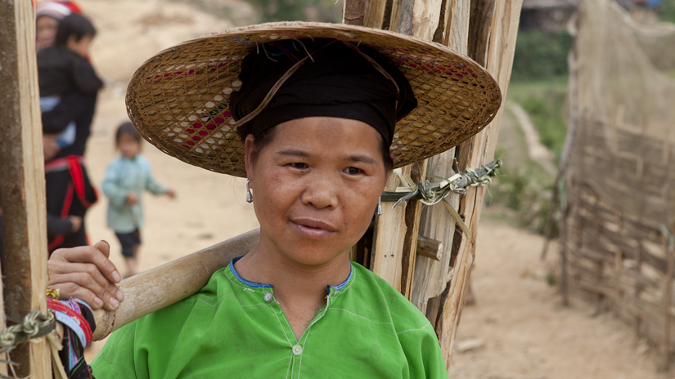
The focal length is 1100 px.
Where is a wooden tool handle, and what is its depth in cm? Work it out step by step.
Location: (171, 283)
Endpoints: (93, 332), (258, 232)
Size in pixels = sqrt((258 - 93)^2 + (332 - 232)^2) = 193 px
True size ≈ 22.3 cm
Depth = focal length * true size / size in pixels = 1100 * 22.3 / 193 = 127.1 cm
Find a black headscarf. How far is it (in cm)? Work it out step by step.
Location: (321, 86)
Endpoints: (242, 82), (411, 89)
Size in pixels = sqrt((411 - 242)^2 + (89 - 82)^2) = 169 px
True size ≈ 19.3 cm
Depth = focal length * true size / size in pixels = 1100 * 19.3 / 169 = 125.6 cm
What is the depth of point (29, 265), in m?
1.058
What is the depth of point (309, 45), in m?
1.260
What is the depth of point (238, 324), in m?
1.281
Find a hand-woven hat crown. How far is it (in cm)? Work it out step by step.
Location: (213, 73)
Endpoints: (125, 97), (497, 90)
Size in pixels = sqrt((497 - 125)^2 + (97 - 90)^2) = 372 px
True size ≈ 45.4 cm
Depth = focal length * true size / size in pixels = 1100 * 45.4 / 372 = 134.2 cm
